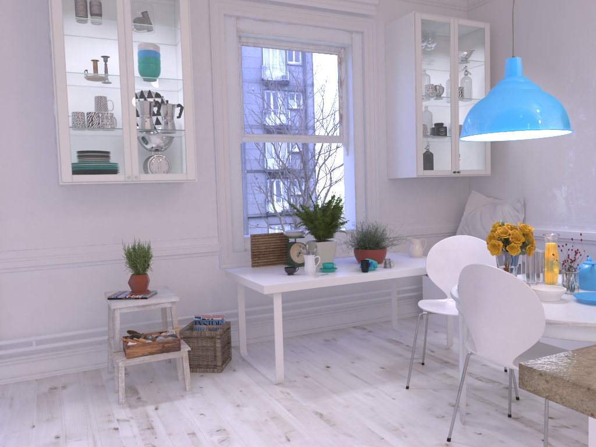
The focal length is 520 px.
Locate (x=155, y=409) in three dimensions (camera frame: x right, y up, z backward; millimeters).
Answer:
(-772, -1004, -2788)

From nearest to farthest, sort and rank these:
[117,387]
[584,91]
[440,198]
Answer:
[117,387], [584,91], [440,198]

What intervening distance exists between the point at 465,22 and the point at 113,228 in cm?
326

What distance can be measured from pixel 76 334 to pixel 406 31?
336cm

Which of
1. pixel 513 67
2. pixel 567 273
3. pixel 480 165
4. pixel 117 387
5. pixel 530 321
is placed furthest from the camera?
pixel 480 165

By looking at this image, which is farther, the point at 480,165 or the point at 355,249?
the point at 480,165

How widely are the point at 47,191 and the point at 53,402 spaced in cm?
132

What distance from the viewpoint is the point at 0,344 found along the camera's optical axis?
3.22 metres

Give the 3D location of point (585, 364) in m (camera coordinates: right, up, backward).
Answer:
(0.50, -0.24, -0.89)

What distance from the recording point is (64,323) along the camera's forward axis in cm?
344

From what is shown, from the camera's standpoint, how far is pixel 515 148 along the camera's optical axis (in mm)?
4423

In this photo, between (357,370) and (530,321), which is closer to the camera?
(530,321)

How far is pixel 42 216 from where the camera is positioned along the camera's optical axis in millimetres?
3352

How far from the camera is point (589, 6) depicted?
3768mm

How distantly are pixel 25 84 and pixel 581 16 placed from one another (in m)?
3.93

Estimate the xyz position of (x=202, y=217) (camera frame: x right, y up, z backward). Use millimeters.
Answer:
(-704, 41, -3816)

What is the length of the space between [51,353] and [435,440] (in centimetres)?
249

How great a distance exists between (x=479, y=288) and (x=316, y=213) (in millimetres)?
1568

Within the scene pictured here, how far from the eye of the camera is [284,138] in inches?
166

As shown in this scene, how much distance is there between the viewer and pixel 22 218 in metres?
3.30

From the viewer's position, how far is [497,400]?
278cm

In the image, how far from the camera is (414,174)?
419 cm

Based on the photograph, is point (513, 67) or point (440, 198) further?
point (440, 198)
